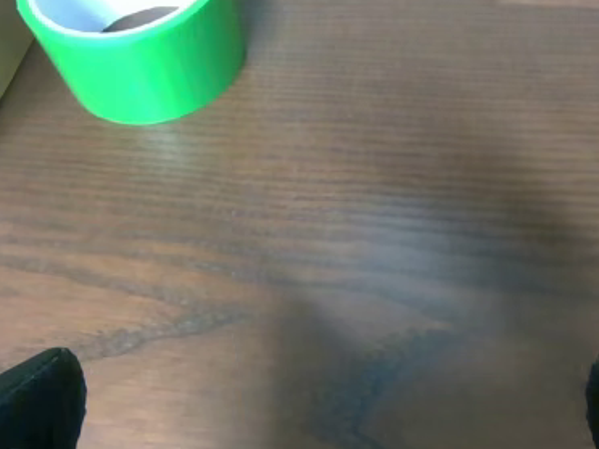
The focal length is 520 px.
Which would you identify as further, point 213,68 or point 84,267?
point 213,68

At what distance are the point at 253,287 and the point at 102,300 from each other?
0.058m

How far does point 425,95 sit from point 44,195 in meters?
0.176

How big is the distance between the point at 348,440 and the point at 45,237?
5.68 inches

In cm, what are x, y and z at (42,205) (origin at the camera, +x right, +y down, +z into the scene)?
(-10.9, -0.8, 22.7)

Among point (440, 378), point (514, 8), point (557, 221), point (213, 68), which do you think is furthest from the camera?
point (514, 8)

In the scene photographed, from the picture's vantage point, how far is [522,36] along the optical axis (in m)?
0.254

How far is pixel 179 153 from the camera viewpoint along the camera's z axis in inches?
9.24

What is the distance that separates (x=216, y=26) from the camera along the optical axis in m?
0.223

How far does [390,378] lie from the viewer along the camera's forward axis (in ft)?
0.600

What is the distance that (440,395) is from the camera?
179 mm

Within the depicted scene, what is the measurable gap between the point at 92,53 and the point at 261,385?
142mm

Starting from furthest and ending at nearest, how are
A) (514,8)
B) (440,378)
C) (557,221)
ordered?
1. (514,8)
2. (557,221)
3. (440,378)

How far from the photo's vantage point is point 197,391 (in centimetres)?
18.6

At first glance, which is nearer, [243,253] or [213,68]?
[243,253]

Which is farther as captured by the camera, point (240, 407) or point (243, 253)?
point (243, 253)

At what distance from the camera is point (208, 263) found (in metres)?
0.209

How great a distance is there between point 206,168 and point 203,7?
0.067m

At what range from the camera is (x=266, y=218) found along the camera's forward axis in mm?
216

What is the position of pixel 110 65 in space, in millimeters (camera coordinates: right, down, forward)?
(-76, -64, 212)

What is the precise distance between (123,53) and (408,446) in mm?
179

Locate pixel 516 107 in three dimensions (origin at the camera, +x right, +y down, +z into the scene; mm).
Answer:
(100, -54, 233)

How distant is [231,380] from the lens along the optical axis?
18.7cm
